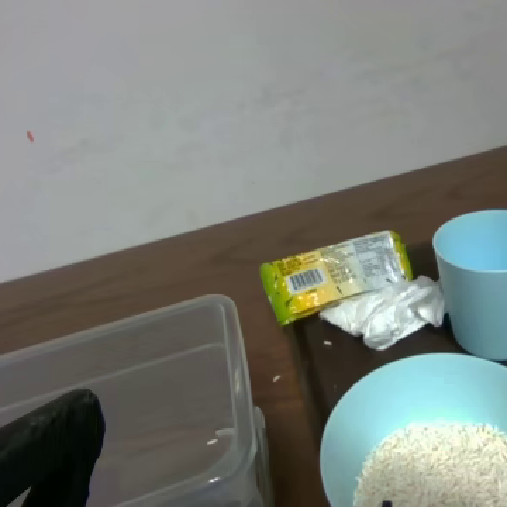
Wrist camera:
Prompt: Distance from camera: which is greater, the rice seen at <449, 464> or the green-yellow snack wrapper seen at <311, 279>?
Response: the green-yellow snack wrapper

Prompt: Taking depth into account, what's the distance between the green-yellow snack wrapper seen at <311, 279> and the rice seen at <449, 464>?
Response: 18.2 cm

